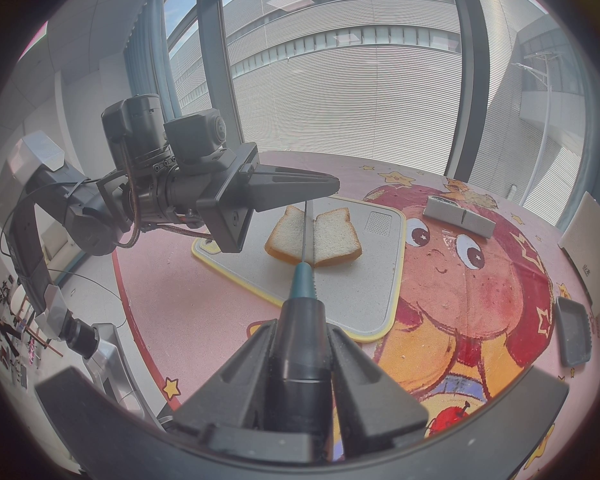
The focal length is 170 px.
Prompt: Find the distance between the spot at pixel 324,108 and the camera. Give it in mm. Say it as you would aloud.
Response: seven hundred thirty-two millimetres

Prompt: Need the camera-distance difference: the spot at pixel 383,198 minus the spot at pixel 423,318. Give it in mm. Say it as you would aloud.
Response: one hundred forty-six millimetres

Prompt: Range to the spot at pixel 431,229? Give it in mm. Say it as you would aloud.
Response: one hundred ninety-three millimetres

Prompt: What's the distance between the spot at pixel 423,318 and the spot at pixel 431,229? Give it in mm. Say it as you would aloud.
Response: one hundred thirty-seven millimetres

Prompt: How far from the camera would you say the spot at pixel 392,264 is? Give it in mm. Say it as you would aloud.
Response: one hundred fifty-eight millimetres

